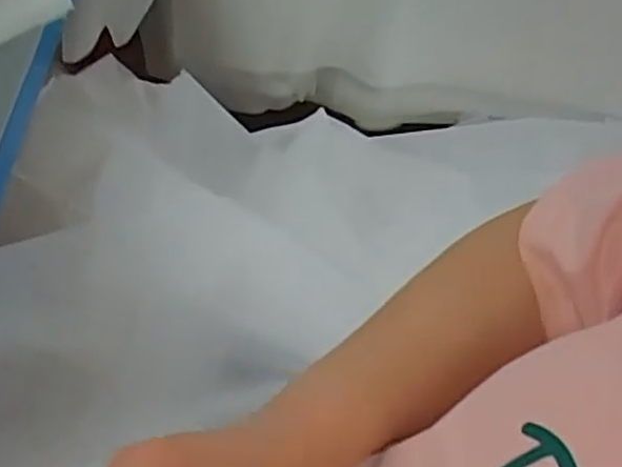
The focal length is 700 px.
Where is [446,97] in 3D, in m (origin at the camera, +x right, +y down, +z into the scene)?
(0.209, -0.216, 1.125)

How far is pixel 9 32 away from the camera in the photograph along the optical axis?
460 millimetres

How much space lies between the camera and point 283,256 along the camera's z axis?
1.955 feet

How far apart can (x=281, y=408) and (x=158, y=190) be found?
1.021 feet

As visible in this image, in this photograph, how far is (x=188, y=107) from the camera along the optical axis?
2.245 feet

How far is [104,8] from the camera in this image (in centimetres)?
63.9

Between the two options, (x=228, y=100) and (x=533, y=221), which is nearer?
(x=533, y=221)

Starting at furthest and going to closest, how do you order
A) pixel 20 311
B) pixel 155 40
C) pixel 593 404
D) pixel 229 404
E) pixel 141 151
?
pixel 155 40 → pixel 141 151 → pixel 229 404 → pixel 20 311 → pixel 593 404

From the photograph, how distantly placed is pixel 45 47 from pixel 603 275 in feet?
1.19

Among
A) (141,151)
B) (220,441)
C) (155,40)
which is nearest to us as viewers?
(220,441)

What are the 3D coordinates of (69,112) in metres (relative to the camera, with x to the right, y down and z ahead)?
(-0.214, -0.108, 0.597)

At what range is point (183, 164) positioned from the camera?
622 mm

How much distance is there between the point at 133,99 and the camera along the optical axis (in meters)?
0.67

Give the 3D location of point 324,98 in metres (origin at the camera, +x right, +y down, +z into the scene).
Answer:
(0.019, -0.215, 1.109)

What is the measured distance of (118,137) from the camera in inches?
23.95

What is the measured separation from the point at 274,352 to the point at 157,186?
171mm

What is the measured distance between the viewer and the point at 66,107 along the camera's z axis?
601 mm

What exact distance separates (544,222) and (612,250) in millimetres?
48

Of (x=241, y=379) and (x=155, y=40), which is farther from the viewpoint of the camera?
(x=155, y=40)

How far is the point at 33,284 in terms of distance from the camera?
0.40 meters

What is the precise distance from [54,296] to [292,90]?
73.1cm

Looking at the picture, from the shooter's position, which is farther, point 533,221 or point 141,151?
point 141,151

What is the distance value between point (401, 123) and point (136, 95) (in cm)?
58.8
